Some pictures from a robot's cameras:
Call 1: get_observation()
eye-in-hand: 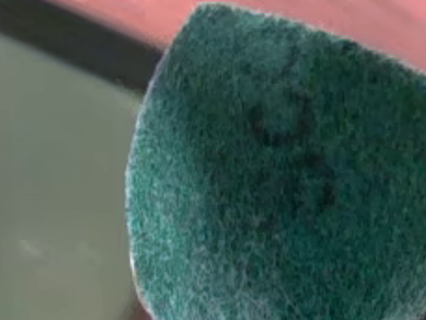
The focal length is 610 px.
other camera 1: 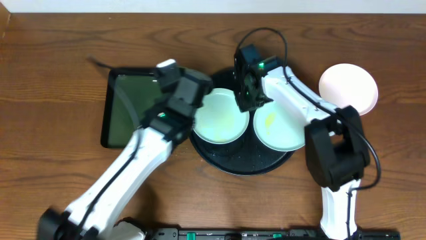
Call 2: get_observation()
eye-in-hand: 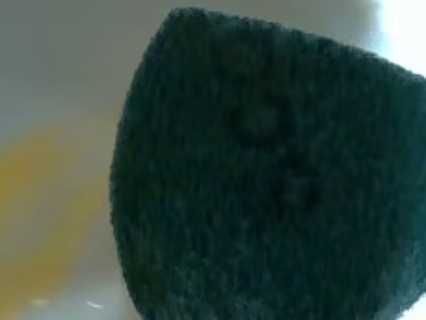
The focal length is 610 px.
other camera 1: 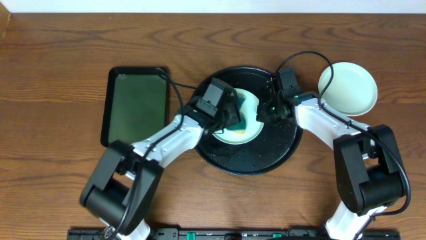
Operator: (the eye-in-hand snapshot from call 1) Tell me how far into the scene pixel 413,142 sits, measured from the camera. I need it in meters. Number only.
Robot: 0.079
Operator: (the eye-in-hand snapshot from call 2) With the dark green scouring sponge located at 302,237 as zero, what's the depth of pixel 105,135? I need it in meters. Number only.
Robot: 0.045
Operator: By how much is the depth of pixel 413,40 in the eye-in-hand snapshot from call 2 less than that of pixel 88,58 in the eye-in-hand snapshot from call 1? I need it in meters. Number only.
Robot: 0.166
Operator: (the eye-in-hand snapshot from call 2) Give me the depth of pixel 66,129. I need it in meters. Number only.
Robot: 0.122
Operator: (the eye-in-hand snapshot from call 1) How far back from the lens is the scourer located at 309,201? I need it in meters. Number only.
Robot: 0.078
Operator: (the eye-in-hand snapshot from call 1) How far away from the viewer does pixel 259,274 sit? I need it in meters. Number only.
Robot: 0.077
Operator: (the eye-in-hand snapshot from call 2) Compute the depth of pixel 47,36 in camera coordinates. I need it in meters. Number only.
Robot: 0.120
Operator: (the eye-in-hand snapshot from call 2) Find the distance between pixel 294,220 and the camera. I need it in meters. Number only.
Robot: 0.079
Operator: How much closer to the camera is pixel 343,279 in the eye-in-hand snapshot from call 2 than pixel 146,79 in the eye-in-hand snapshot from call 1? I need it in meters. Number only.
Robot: 0.237
